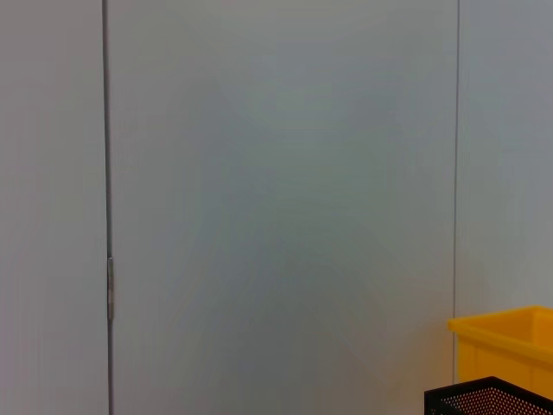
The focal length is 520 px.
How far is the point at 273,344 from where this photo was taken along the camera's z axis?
473 mm

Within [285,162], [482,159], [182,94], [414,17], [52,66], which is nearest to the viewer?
[52,66]

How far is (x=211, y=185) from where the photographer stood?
0.434m

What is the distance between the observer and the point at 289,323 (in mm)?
482

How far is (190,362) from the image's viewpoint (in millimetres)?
430

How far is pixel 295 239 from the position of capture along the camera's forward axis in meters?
0.482

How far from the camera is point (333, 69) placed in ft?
1.638

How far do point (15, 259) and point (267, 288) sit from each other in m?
0.204

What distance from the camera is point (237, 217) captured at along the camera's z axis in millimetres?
448

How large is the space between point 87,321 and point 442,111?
43.0 centimetres

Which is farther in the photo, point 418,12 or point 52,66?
point 418,12

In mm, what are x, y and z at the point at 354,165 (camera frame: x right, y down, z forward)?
(83, -44, 518)

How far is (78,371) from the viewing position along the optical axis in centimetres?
38.3

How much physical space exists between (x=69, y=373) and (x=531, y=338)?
1.641ft

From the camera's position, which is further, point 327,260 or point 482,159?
point 482,159

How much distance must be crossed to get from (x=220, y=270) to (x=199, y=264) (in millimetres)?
20

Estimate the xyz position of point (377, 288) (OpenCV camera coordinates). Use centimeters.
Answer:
(10.9, 8.1, 54.2)

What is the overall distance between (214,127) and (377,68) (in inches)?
7.72

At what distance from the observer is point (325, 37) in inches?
19.40

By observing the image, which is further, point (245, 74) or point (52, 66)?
point (245, 74)

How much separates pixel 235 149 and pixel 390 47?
0.213m

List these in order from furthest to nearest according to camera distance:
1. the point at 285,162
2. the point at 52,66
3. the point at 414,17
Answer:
the point at 414,17 → the point at 285,162 → the point at 52,66

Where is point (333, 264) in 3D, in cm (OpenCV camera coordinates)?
(6.1, 5.2, 50.7)
